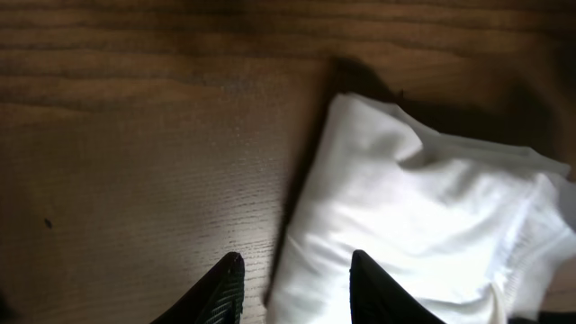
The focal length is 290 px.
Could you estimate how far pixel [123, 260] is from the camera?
0.204 m
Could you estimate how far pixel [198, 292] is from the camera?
0.067 m
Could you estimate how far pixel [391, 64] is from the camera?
0.209 m
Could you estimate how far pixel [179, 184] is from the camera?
0.199 m
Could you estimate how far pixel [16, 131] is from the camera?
0.174 m
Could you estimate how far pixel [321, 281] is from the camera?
0.227 m
